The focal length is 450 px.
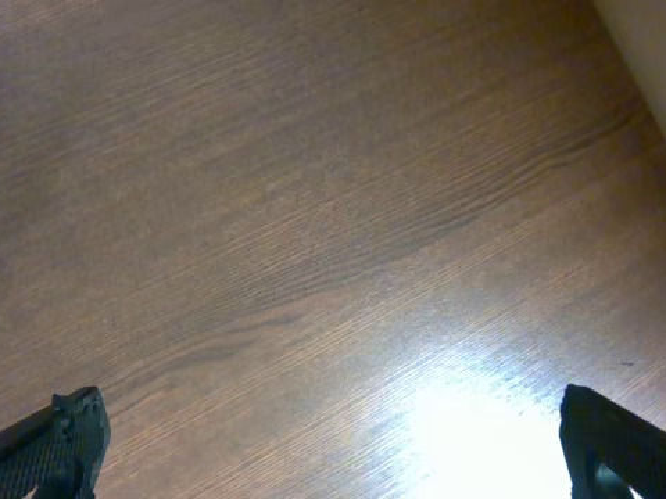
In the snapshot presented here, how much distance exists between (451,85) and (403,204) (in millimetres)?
113

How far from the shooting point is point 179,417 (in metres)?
0.306

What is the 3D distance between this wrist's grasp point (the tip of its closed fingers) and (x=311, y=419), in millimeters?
245

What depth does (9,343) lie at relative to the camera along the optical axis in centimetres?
28.9

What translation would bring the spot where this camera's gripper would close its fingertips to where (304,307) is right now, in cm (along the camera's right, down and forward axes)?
(-1.9, 0.8, 23.7)

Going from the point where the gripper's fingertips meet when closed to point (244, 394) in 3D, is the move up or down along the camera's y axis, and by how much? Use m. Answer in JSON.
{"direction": "down", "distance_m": 0.068}

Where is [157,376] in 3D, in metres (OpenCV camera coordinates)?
(-0.120, 0.087, 0.306)

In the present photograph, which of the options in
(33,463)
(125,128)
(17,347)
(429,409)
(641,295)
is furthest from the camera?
(641,295)

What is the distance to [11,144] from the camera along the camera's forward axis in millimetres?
303

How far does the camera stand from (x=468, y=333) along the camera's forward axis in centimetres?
35.6

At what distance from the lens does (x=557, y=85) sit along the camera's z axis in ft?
1.312

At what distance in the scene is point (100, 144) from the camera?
315 millimetres

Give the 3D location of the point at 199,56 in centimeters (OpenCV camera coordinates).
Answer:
(-10.1, -14.6, 33.7)

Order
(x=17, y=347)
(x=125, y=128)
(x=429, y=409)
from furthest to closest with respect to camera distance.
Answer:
(x=429, y=409) > (x=125, y=128) > (x=17, y=347)

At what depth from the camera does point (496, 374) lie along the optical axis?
356 mm

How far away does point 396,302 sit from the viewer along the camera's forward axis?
13.63 inches

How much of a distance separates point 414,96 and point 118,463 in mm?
348

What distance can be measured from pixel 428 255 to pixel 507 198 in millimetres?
87

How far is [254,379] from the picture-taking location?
1.046ft

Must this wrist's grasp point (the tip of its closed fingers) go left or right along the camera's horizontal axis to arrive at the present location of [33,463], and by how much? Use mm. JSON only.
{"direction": "left", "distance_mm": 48}

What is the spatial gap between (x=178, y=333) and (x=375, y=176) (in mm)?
187

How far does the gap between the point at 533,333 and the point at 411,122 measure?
0.197 meters

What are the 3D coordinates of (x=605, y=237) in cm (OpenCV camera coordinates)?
(23.6, -1.0, 39.2)

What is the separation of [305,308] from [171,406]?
11.4 cm

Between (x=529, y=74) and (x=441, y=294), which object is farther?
(x=529, y=74)

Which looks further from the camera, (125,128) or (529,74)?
(529,74)

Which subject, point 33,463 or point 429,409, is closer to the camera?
point 33,463
